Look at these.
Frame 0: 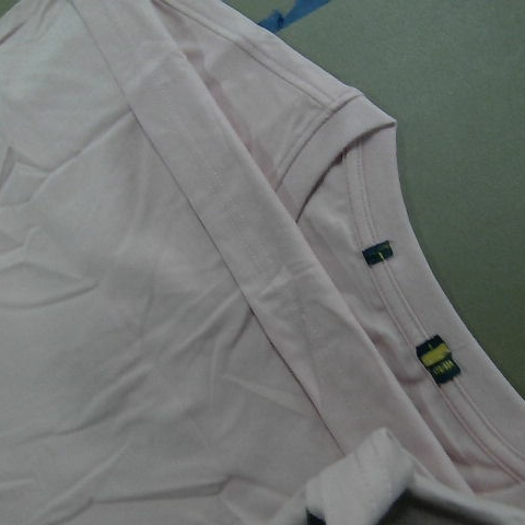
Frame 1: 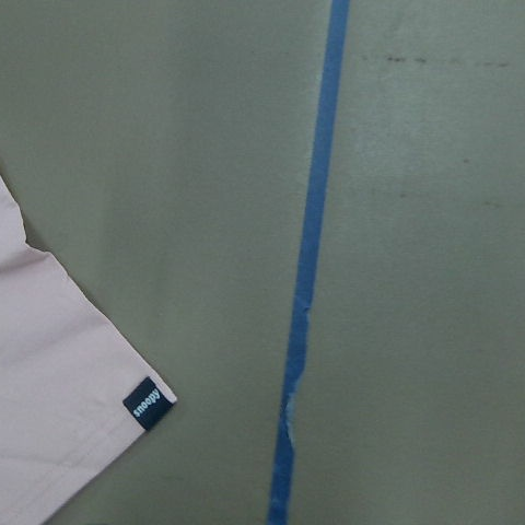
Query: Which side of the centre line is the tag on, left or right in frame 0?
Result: right
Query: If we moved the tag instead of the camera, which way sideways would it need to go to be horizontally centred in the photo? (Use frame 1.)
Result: right
